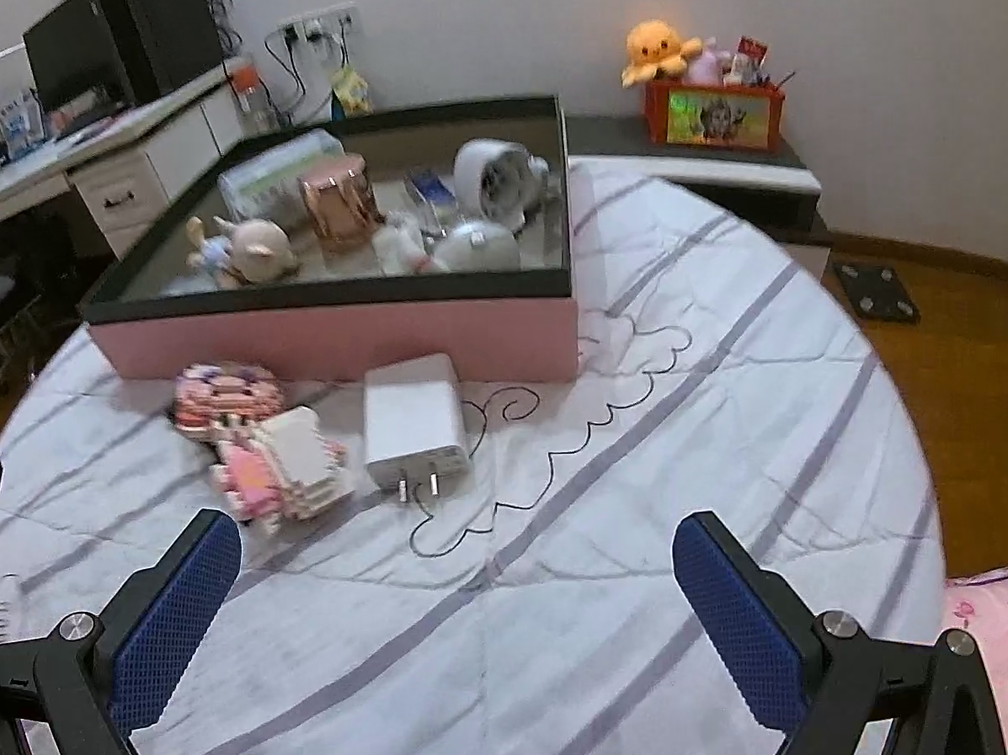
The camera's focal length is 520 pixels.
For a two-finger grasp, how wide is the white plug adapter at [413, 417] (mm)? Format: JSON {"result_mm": 39}
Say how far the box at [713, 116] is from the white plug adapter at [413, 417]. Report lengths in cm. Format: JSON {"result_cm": 114.5}
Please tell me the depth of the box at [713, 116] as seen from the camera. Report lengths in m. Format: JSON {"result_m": 0.973}
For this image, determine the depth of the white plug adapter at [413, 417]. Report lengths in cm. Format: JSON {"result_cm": 20.6}
